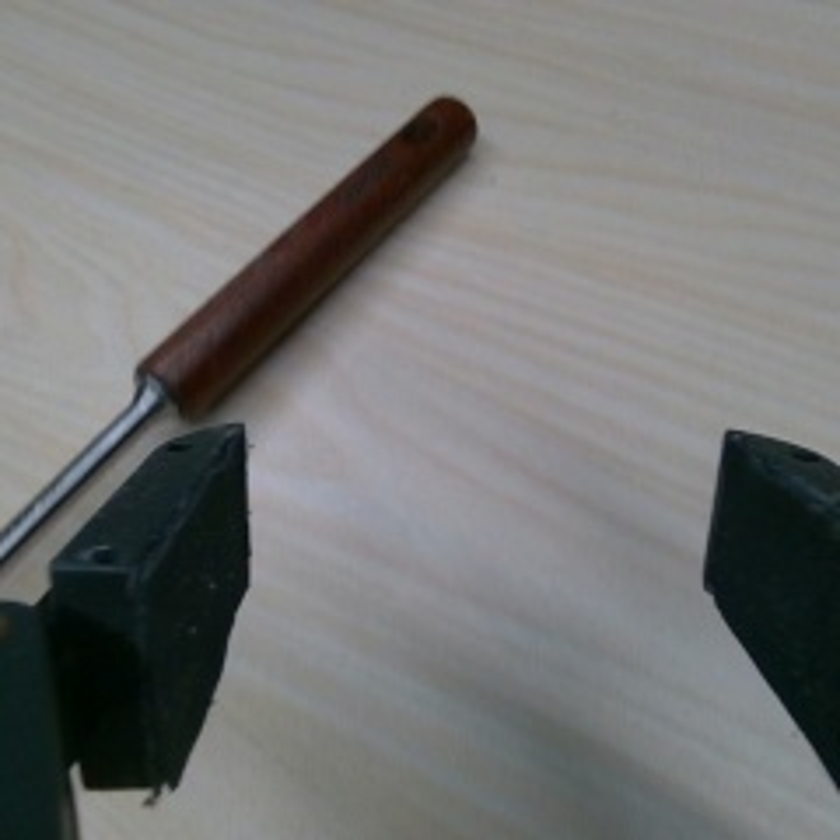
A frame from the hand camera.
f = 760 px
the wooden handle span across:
1.8 cm
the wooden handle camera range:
18.5 cm
